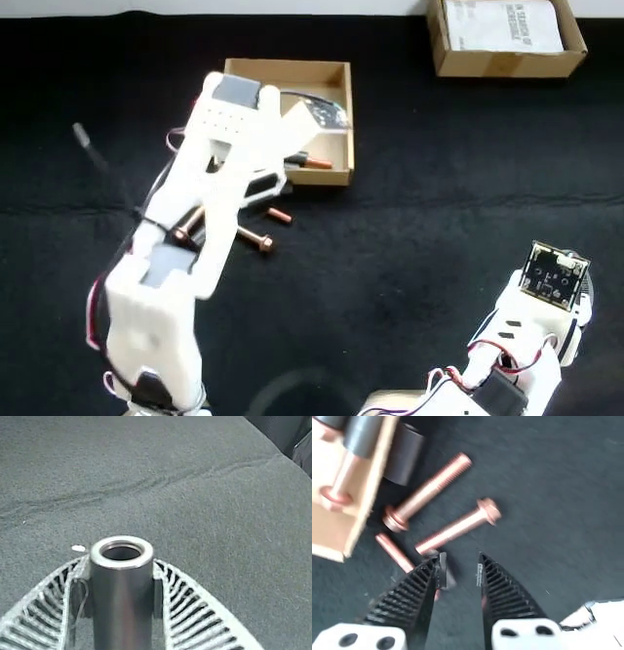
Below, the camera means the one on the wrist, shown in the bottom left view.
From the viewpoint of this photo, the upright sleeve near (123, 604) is 12.0 cm away.
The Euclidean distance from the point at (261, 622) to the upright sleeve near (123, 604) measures 20.2 cm.
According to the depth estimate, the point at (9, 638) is 9.3 cm from the camera.
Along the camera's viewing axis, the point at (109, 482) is 33.4 cm out.
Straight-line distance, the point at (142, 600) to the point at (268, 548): 25.8 cm.
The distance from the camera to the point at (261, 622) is 29.8 cm.
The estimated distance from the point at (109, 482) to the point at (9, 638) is 25.0 cm.
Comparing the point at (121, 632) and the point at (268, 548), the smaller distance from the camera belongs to the point at (121, 632).
